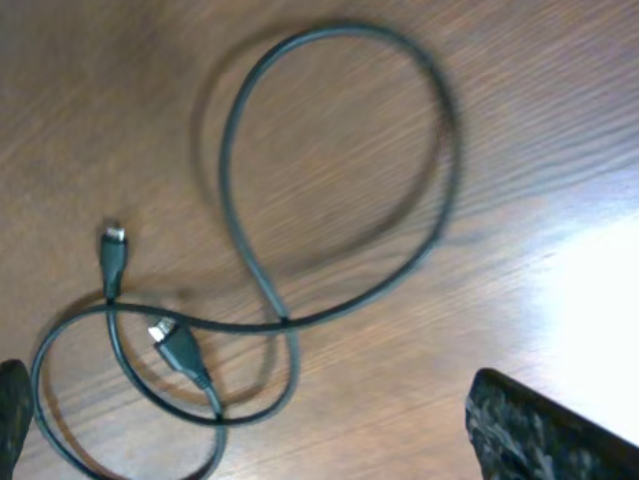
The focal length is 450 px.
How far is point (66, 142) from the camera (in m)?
0.262
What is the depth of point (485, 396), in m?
0.090
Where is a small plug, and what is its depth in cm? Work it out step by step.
Position in the image: (176, 344)
Endpoints: (158, 321), (209, 384)
Size in pixels = sqrt((209 - 158)^2 + (384 - 321)^2) = 81 px
Actual size ≈ 5.1 cm
Depth = focal length * actual size / size in pixels = 450 * 5.1 / 81 = 28.3 cm
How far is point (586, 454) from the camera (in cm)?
6.4
